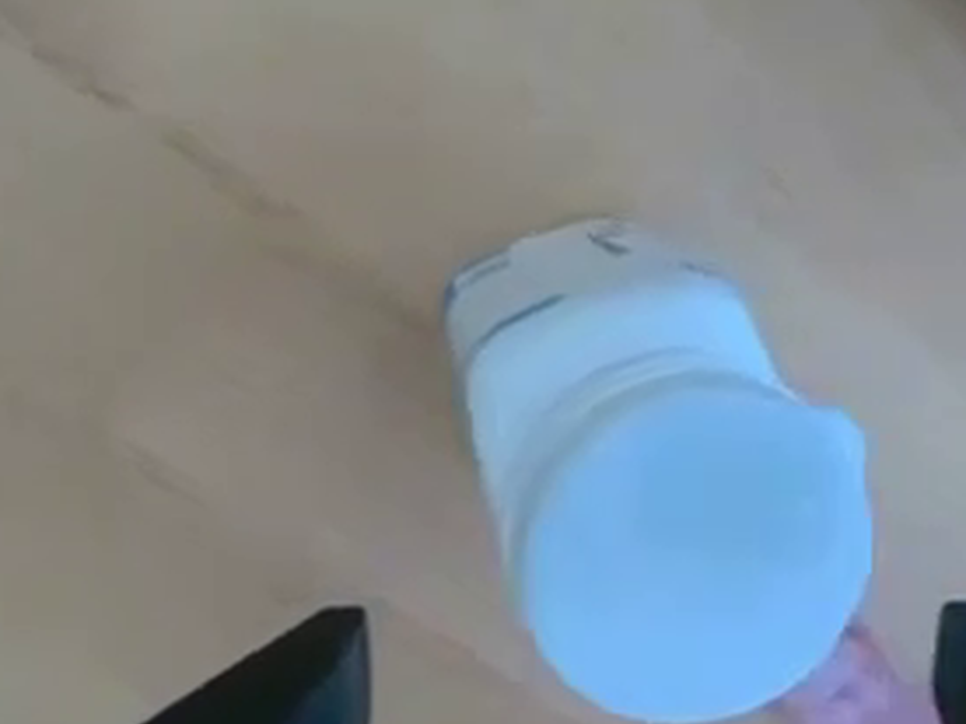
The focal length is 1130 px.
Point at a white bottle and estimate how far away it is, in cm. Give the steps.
Pixel: (670, 477)
Edge pixels: (494, 512), (849, 419)
Size in pixels = √((849 − 494)² + (512 − 419)²) = 367 px
Real size ≈ 3.9 cm
Depth = focal length × real size ÷ size in pixels = 1130 × 3.9 ÷ 367 = 12.0 cm
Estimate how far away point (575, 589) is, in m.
0.120
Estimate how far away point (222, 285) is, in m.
0.183
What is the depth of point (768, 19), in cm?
18.2
